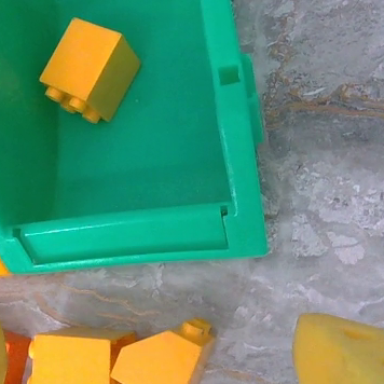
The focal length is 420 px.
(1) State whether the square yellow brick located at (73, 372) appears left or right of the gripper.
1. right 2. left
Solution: 2. left
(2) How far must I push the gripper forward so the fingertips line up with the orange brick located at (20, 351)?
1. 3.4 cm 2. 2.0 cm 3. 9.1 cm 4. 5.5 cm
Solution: 3. 9.1 cm
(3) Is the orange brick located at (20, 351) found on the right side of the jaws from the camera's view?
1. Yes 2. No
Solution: 2. No
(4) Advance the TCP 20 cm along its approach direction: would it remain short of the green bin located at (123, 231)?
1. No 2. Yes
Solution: 1. No
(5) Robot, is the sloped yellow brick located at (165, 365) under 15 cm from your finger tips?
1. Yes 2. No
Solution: 1. Yes
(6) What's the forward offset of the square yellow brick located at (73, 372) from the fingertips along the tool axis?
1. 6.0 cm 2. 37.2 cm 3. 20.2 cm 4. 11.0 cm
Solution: 1. 6.0 cm
